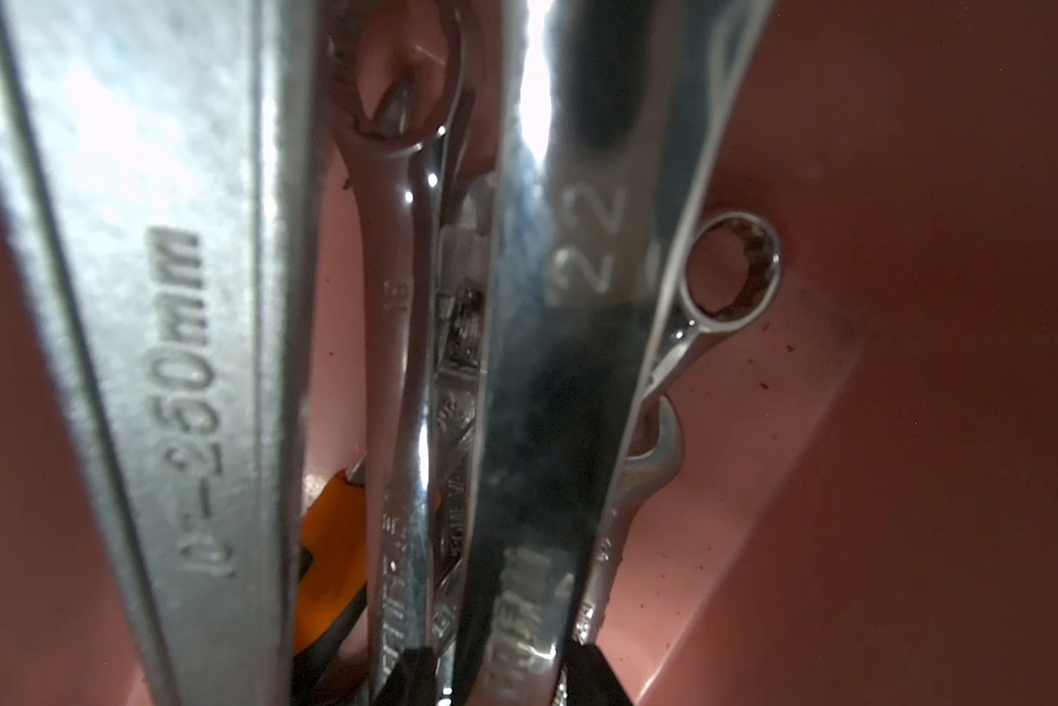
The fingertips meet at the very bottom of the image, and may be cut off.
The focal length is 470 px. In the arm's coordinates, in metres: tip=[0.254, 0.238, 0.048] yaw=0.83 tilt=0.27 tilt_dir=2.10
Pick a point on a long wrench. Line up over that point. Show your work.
Long wrench: pixel (141, 118)
Spot straight below the gripper: (516, 680)
Error right in the image ≈ -0.037 m
Error up in the image ≈ 0.084 m
Image right, in the arm's axes = (cos(yaw), sin(yaw)) = (cos(0.83), sin(0.83)) = (0.675, 0.738)
Image up, in the arm's axes = (-sin(yaw), cos(yaw)) = (-0.738, 0.675)
Move = error right * image right + error up * image up = -0.037 * (0.675, 0.738) + 0.084 * (-0.738, 0.675) = (-0.087, 0.029) m
Goal = tip + move = (0.254, 0.238) + (-0.087, 0.029) = (0.167, 0.267) m
Distance to move = sqrt((-0.087)^2 + 0.029^2) = 0.092 m
Lined up before the move (within 0.02 m)? 0.092 >= 0.02, so no
